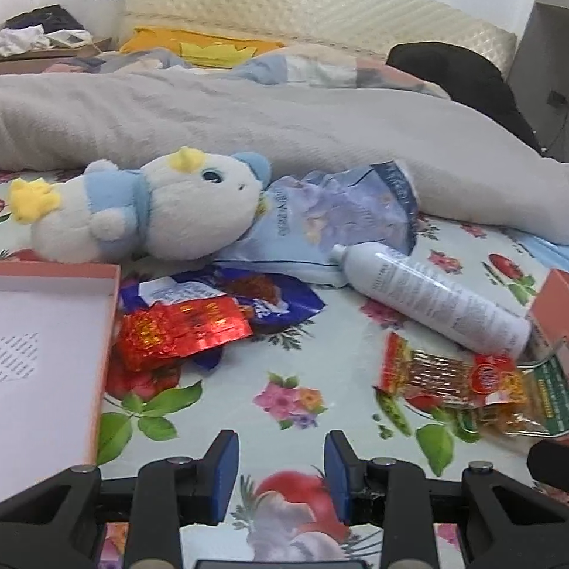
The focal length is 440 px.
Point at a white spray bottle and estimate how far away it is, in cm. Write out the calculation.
Pixel: (430, 305)
Opposite edges: (416, 322), (441, 273)
Size in pixels = √((441 - 416)² + (322 - 273)²) = 55 px
Actual size ≈ 5.8 cm
Distance = focal length · actual size / size in pixels = 440 · 5.8 / 55 = 46.4 cm
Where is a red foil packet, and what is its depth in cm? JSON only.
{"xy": [181, 332], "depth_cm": 33.9}
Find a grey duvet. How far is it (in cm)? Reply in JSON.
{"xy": [224, 111], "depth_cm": 65.7}
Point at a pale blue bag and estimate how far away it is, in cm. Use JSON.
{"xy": [342, 205], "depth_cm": 47.1}
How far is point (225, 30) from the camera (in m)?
1.515
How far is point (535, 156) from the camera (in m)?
0.880
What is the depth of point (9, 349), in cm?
30.9
